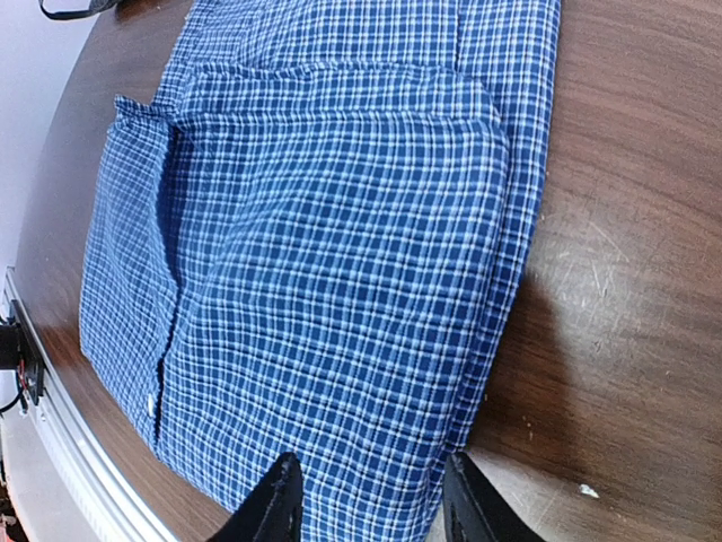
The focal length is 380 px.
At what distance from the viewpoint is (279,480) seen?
0.251 feet

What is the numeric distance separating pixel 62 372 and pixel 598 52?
0.50m

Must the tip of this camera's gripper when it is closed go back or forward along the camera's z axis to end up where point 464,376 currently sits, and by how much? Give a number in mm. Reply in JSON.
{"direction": "forward", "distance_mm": 22}

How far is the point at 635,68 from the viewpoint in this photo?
0.11 metres

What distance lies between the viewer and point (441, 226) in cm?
12.1

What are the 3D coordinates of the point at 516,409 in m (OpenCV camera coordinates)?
(0.054, 0.051, 0.126)

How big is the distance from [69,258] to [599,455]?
443 millimetres

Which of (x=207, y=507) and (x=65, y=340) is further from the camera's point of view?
(x=65, y=340)

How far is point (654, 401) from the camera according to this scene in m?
0.10

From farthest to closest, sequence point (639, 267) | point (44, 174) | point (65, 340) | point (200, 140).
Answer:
point (44, 174) > point (65, 340) > point (200, 140) > point (639, 267)

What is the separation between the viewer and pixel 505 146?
11.6 cm

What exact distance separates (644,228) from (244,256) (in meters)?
0.15

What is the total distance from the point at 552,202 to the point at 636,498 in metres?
0.12

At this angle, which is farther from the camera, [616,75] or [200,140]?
[200,140]

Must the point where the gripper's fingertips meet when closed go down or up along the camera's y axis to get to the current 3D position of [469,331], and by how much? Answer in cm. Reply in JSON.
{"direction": "up", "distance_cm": 3.6}

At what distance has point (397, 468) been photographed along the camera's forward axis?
111 millimetres

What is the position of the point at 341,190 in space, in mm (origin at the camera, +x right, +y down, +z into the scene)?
(-9, -28, 133)

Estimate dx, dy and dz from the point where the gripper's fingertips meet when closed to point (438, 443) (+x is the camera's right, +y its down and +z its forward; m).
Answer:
(0.021, 0.000, 0.018)

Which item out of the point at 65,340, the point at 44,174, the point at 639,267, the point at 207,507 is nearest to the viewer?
the point at 639,267

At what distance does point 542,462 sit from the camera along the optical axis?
11.8 cm

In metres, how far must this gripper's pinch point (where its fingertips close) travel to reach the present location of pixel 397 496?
0.03

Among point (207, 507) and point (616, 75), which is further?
point (207, 507)

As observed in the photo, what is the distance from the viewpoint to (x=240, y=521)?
0.197 ft

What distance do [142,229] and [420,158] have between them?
0.519 ft

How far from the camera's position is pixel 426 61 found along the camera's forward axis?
140 mm

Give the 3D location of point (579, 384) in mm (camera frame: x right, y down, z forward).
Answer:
(75, 41, 116)

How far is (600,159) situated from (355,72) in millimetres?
102
